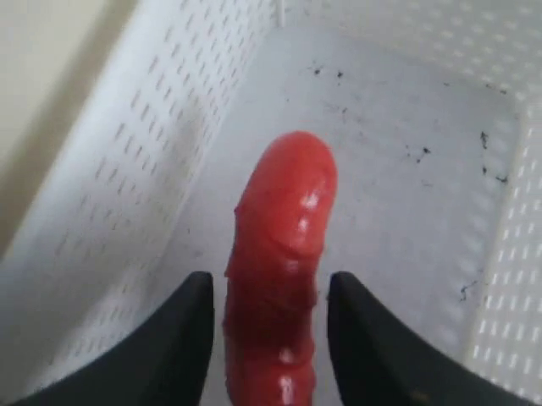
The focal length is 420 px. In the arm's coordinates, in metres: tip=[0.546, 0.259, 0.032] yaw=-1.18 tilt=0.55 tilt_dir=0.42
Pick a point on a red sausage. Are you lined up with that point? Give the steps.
Red sausage: at (284, 220)
Spot straight below the gripper: (274, 303)
Error right in the image ≈ 0.002 m
Error up in the image ≈ 0.021 m
Image right, in the arm's axes = (cos(yaw), sin(yaw)) = (cos(-1.18), sin(-1.18)) = (0.381, -0.925)
Image up, in the arm's axes = (-sin(yaw), cos(yaw)) = (0.925, 0.381)
Move = error right * image right + error up * image up = 0.002 * (0.381, -0.925) + 0.021 * (0.925, 0.381) = (0.020, 0.006) m
Goal = tip + move = (0.546, 0.259) + (0.020, 0.006) = (0.566, 0.265) m
Length of the move = sqrt(0.020^2 + 0.006^2) = 0.021 m
Lined up (within 0.02 m)? 0.021 >= 0.02, so no
